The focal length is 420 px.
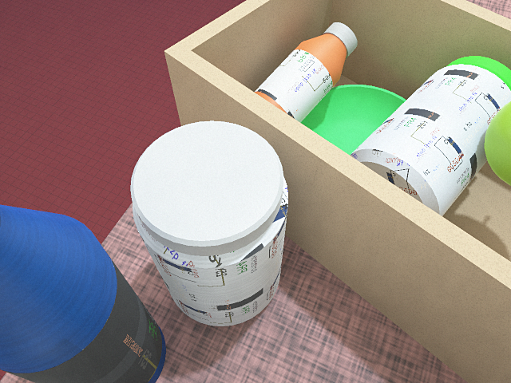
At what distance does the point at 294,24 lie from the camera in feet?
1.226

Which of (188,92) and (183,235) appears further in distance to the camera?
(188,92)

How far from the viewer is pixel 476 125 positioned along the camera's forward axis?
27.9cm

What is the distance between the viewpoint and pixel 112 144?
1448 millimetres

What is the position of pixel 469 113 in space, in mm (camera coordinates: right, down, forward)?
(143, -52, 280)

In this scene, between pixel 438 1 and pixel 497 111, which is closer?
pixel 497 111

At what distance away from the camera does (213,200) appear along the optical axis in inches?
8.36

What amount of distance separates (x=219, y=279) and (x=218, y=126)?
0.086m

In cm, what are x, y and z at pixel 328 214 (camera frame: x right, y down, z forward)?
(4.8, 1.5, 27.6)

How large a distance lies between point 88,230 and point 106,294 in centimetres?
2.9

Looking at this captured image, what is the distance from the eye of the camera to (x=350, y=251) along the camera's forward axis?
28.7 centimetres

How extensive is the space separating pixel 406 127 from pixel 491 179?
0.500 ft

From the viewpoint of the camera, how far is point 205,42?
302mm

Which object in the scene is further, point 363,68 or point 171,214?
point 363,68

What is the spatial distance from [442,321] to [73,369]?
211 millimetres

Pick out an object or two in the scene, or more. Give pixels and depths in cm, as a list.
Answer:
- jar (213,219): 20.6 cm

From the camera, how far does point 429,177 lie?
0.841ft

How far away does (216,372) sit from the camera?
29.0cm
